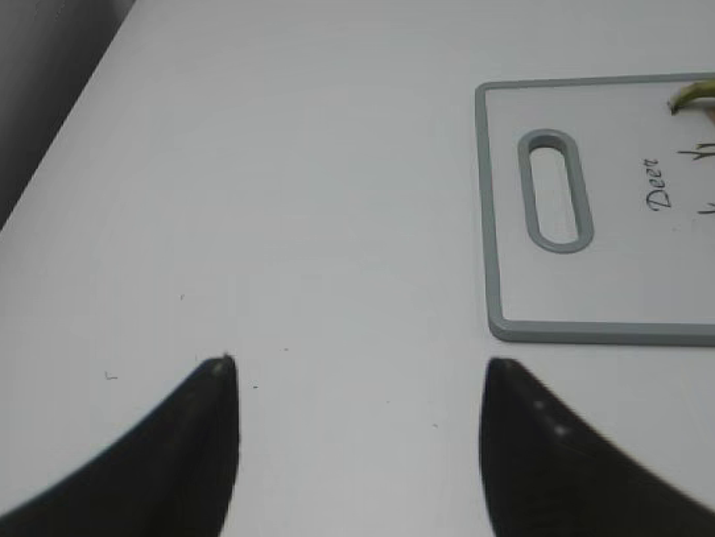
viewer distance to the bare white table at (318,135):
515 millimetres
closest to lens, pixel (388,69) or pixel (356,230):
pixel (356,230)
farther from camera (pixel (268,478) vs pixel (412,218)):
pixel (412,218)
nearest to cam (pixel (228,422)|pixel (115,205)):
pixel (228,422)
